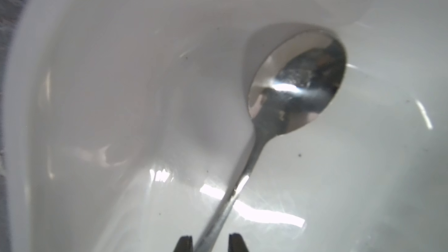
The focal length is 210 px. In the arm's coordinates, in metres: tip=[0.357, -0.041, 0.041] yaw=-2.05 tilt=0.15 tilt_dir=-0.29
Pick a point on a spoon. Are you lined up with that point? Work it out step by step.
Spoon: at (297, 76)
Spot straight below the gripper: (205, 206)
Gap right in the picture ≈ 0.037 m
Gap up in the picture ≈ 0.071 m
Picture right, in the arm's axes = (cos(yaw), sin(yaw)) = (cos(-2.05), sin(-2.05)) = (-0.461, -0.887)
Picture up, in the arm's axes = (-sin(yaw), cos(yaw)) = (0.887, -0.461)
Move = gap right · picture right + gap up · picture up = 0.037 · (-0.461, -0.887) + 0.071 · (0.887, -0.461) = (0.046, -0.066) m
Target = tip + move = (0.357, -0.041) + (0.046, -0.066) = (0.403, -0.107) m
Distance to move = √(0.046² + (-0.066)²) = 0.080 m
Lined up (within 0.02 m)? 0.080 ≥ 0.02, so no
